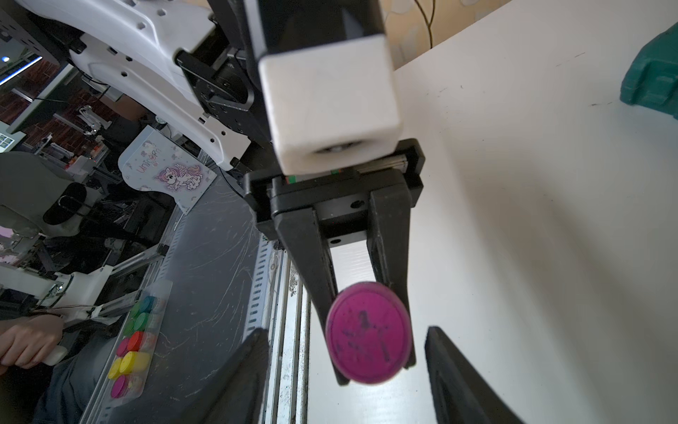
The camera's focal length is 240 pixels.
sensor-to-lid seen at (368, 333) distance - 9.2 cm
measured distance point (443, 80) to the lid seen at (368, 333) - 46.7 cm
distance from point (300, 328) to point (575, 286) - 31.8 cm
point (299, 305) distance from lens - 36.4 cm
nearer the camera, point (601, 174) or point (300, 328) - point (601, 174)
